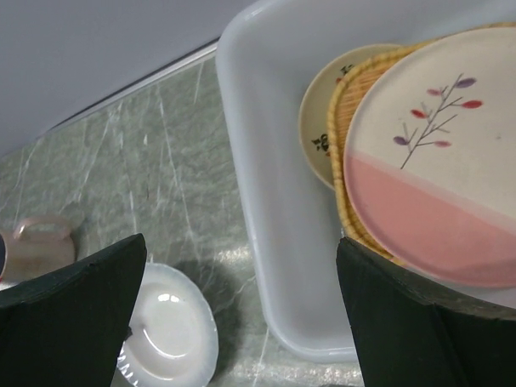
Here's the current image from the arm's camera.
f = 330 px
would sliding the pink-and-cream floral plate located at (429, 153) to the right take it further from the gripper? Yes or no? -> yes
Should the robot move its gripper left or right to get away from the small cream plate located at (313, 127)? -> left
Does forward motion of 0.2 metres put the gripper's fingertips on the far side of the point level with the pink-and-cream floral plate located at (429, 153)? Yes or no? -> yes
